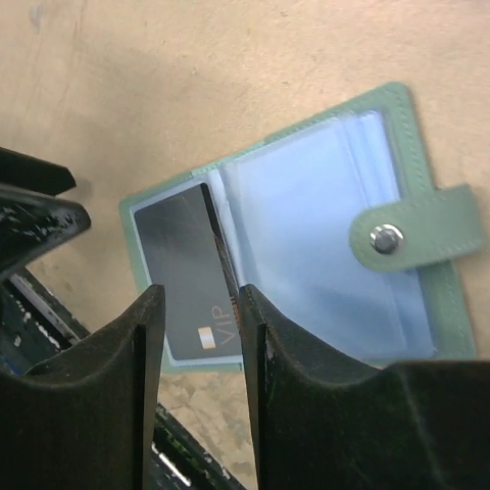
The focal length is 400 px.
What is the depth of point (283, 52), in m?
0.170
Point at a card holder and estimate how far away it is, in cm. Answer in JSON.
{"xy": [303, 199], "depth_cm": 17.0}
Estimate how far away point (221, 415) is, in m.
0.219
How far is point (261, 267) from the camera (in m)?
0.189
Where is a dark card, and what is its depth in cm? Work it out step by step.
Position in the image: (181, 237)
Edges: (169, 197), (214, 356)
Apparent size = sqrt((214 - 169)^2 + (356 - 197)^2) = 165 px
Actual size: about 8.7 cm
Depth = focal length * actual size / apparent size = 400 * 8.7 / 165 = 21.1 cm
